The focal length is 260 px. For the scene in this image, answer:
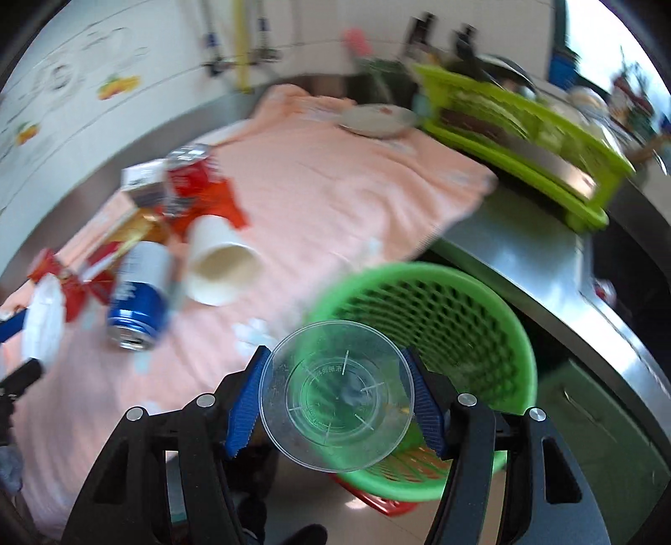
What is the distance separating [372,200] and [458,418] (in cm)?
30.6

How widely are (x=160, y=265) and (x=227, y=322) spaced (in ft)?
0.33

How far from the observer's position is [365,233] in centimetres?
30.1

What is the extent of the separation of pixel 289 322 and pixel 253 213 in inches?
6.67

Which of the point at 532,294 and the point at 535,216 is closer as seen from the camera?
the point at 532,294

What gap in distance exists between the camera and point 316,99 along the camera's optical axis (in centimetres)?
55.7

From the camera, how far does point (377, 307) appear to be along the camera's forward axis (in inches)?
13.51

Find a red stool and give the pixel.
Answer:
(373, 501)

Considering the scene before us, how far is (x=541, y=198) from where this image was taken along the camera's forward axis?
356 millimetres

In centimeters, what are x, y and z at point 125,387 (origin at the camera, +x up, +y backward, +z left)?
(-11.0, -19.2, 22.4)

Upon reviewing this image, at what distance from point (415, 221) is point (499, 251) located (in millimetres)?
118

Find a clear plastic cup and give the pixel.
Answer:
(337, 392)

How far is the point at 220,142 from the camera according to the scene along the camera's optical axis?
1.595 ft

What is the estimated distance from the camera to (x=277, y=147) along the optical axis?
462mm

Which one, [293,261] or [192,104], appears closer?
[293,261]

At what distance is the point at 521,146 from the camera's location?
285 mm

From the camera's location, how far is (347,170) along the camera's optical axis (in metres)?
0.38

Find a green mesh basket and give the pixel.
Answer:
(440, 302)

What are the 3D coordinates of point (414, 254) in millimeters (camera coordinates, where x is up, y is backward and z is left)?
(39, -319, -102)

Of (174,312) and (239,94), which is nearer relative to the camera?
(174,312)

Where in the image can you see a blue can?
[140,289]
